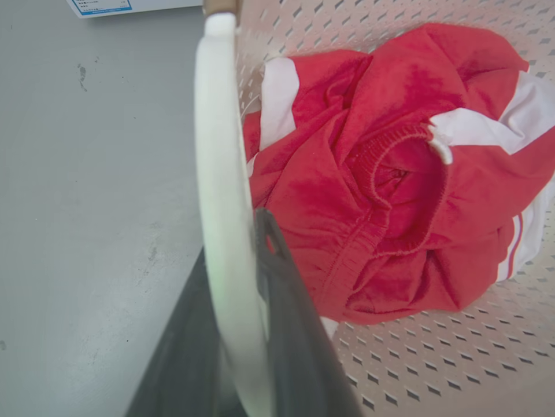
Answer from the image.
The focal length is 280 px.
In this image, the depth of pixel (398, 304) is roughly 25.1 cm.
Pixel (146, 135) and pixel (301, 168) sit about 31.7 cm from each other.
Pixel (398, 304) and pixel (155, 283) sit about 32.6 cm from each other.
Relative to the camera, pixel (397, 262) sits at a depth of 24.2 cm.
Seen from the camera, pixel (146, 135) lies at a depth of 41.0 cm.
A straight line from pixel (418, 149) to pixel (59, 202) would be 45.6 cm long.
